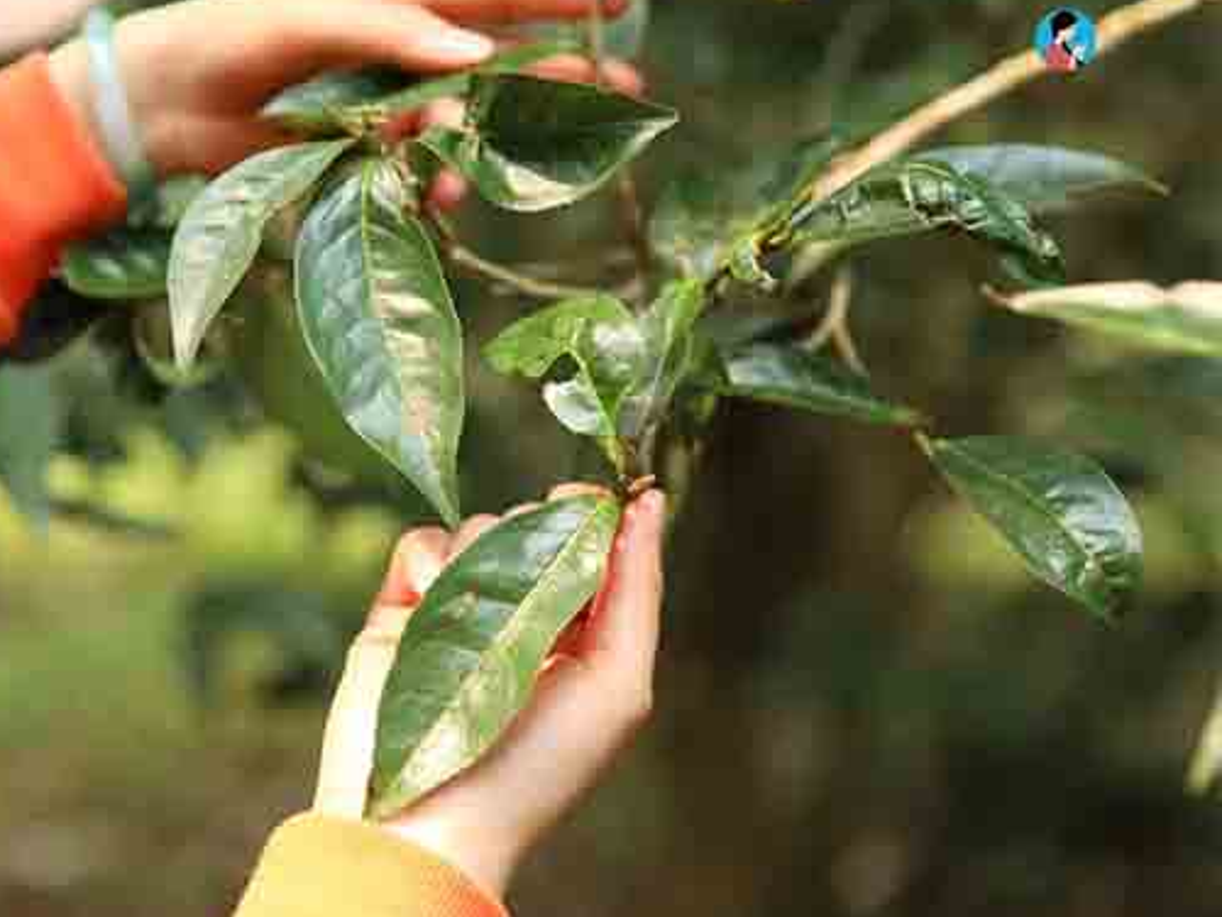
A straight line from the green leaf located at [387, 326] to the blue wristband located at [113, 106] would be 25 cm long.
From the viewpoint of this photo, the green leaf located at [387, 326] is 83 cm away.
From the viewpoint of this photo, the blue wristband is 105 cm away.
The 3D distance between the spot at pixel [235, 25] and the spot at pixel [47, 162] comes to 9 cm.
Relative to the camera, the spot at pixel [47, 162] sits at a depth of 106 cm.
